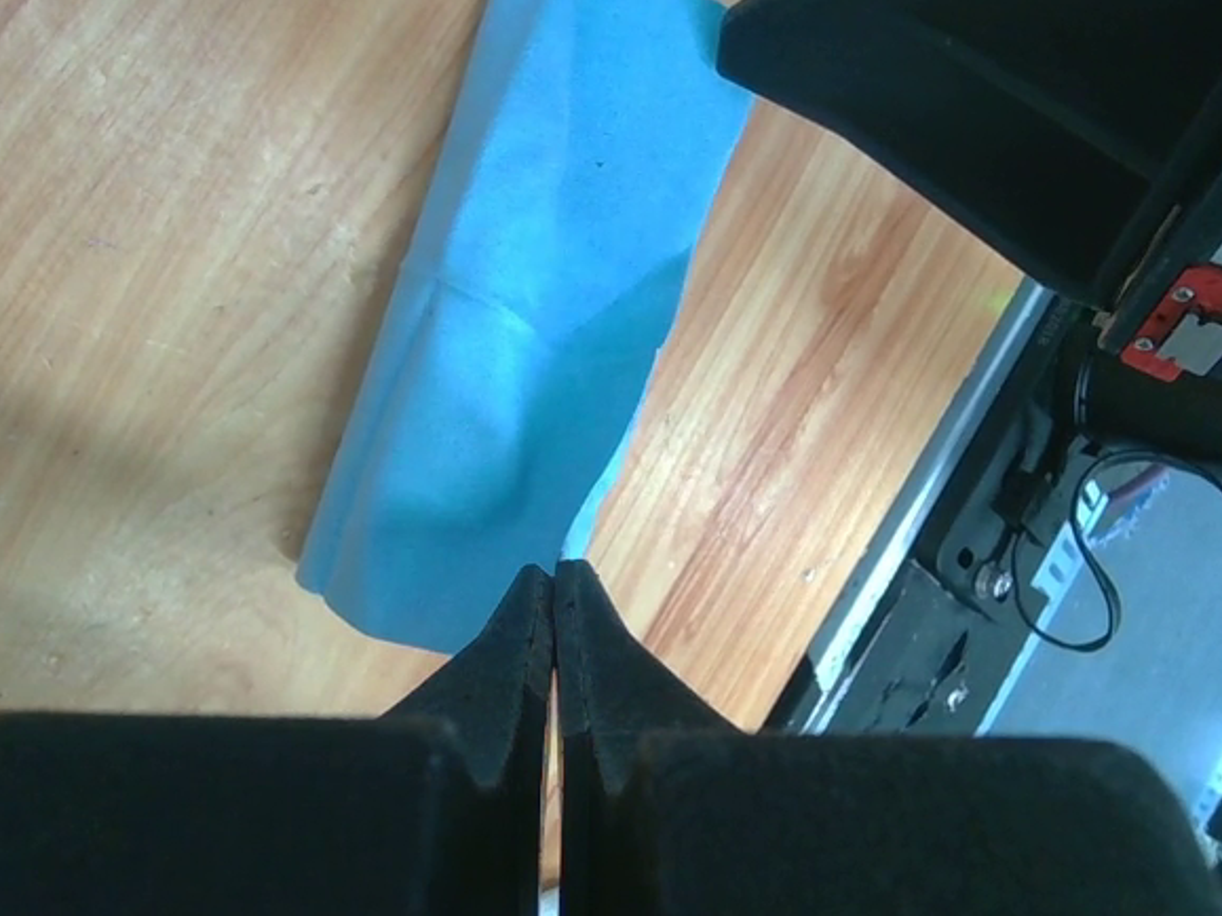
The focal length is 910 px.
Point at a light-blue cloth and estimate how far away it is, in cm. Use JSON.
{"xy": [598, 119], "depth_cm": 17.2}
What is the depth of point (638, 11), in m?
0.17
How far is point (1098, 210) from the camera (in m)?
0.14
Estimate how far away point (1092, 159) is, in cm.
13.3
